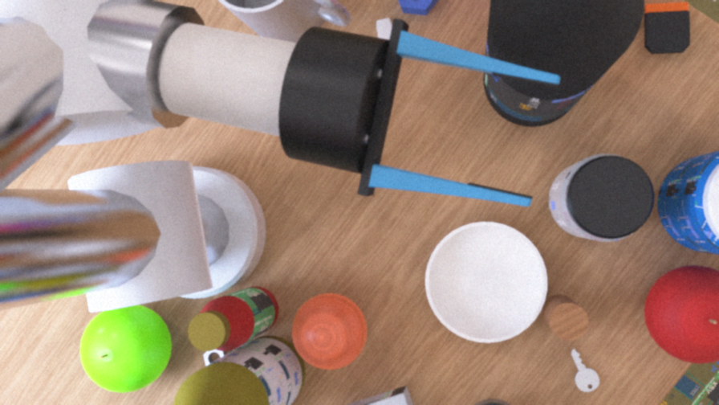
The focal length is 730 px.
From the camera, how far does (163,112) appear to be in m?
0.41

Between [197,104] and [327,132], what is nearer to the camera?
[327,132]

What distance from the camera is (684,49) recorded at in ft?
2.07

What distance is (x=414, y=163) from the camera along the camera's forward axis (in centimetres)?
67.2

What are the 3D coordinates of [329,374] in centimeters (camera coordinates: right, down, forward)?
(-2.8, 16.1, 68.1)

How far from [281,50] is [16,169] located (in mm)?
151

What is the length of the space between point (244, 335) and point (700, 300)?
36.1 cm

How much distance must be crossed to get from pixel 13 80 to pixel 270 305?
1.145ft

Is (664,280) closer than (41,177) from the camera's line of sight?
Yes

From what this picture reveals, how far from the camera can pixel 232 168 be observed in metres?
0.70

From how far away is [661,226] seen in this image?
638 mm

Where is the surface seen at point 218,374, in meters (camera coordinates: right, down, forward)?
(-0.104, 0.127, 0.539)

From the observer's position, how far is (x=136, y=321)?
0.65m

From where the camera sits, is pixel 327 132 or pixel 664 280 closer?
pixel 327 132

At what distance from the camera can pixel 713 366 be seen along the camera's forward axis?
59.54 inches

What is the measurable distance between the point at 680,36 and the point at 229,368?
468 mm

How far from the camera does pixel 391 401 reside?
2.104 feet

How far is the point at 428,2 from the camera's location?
2.138 ft

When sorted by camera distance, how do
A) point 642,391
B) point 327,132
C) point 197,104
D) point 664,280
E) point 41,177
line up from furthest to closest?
point 41,177
point 642,391
point 664,280
point 197,104
point 327,132

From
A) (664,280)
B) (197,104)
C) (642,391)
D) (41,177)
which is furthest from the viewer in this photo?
(41,177)

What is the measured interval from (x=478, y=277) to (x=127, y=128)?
343 mm

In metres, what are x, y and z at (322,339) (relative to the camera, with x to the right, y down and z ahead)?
(-0.031, 0.115, 0.614)

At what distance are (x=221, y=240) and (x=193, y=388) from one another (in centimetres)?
15.0
